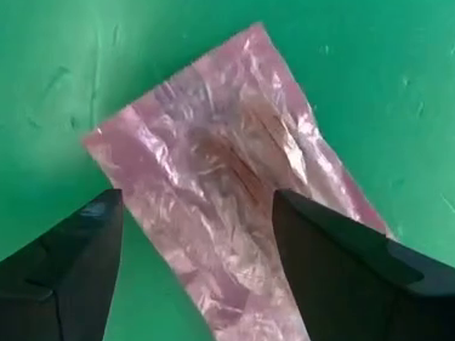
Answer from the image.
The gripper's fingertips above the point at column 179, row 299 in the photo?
yes

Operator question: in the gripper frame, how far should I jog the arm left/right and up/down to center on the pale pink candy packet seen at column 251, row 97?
right: 0.5 inches / up: 1.1 inches

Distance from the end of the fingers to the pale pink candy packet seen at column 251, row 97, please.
about 1.4 inches

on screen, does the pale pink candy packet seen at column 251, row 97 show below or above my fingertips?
above

